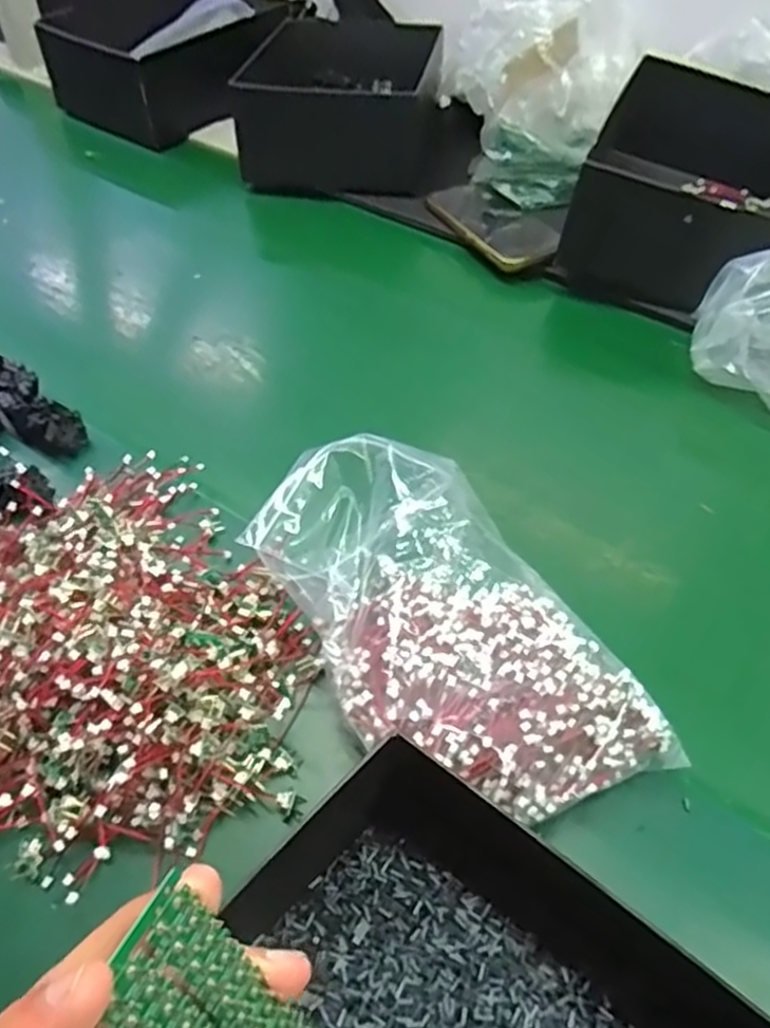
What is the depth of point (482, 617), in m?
0.35
